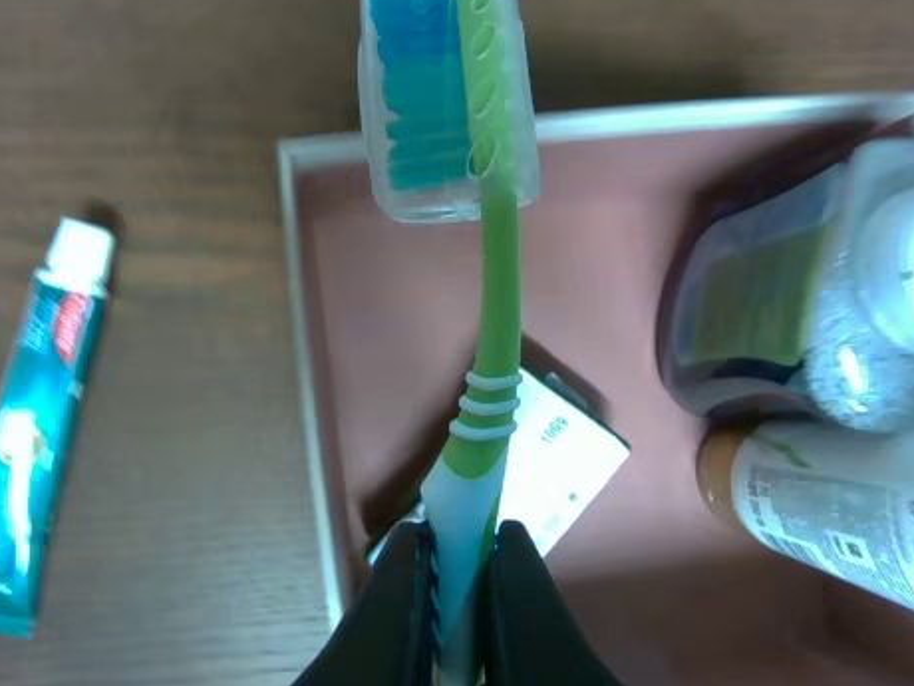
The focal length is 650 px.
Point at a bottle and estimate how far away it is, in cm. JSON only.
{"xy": [893, 273], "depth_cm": 14.6}
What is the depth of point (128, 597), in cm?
23.0
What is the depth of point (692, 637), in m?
0.250
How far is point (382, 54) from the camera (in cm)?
9.7
